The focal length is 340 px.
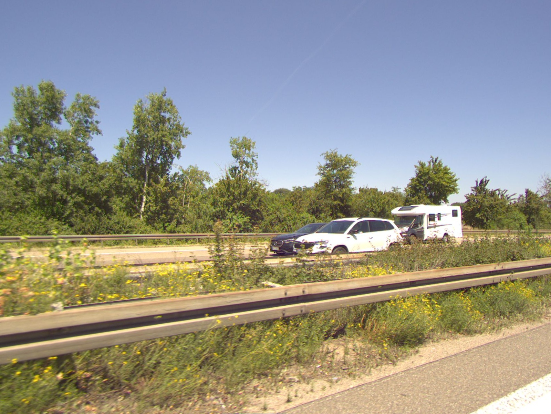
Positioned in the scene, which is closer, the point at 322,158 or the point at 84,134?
the point at 84,134

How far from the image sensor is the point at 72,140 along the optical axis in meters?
23.2

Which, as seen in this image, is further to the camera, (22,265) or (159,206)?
(159,206)

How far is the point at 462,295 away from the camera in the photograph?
4.84 m

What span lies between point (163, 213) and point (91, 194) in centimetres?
509

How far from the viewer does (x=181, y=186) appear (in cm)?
2641

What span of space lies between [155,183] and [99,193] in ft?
12.5

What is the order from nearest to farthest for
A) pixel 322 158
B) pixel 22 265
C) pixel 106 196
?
1. pixel 22 265
2. pixel 106 196
3. pixel 322 158

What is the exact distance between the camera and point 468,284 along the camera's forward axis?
4.92 m

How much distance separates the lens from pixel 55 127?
2177 centimetres

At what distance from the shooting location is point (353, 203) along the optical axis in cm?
3551

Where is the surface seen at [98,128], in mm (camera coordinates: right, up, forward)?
(-13098, 5558, 24453)

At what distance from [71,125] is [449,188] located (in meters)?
40.1

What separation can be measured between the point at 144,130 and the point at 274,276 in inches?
914

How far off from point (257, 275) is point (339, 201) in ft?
97.3

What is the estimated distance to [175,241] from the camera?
24.0 metres

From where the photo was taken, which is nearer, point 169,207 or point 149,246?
point 149,246

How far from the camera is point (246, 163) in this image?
31084 millimetres

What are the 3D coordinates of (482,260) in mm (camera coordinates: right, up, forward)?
(3361, -836, 5677)

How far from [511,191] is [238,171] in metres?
45.9

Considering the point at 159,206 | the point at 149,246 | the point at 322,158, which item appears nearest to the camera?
the point at 149,246

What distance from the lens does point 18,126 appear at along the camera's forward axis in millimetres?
20796

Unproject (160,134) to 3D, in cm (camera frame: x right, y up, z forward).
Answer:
(-839, 510, 2447)
